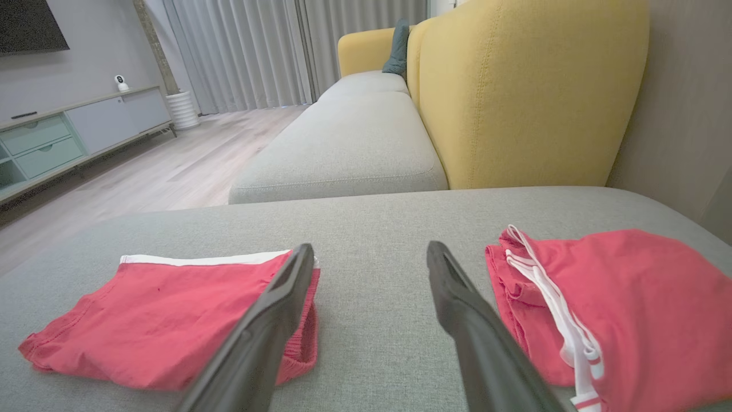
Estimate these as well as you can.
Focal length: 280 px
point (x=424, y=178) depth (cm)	66.8
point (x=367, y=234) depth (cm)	38.0
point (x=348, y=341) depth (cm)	25.3
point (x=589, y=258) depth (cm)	26.4
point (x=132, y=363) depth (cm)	23.1
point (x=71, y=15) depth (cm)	210.4
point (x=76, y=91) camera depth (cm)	217.8
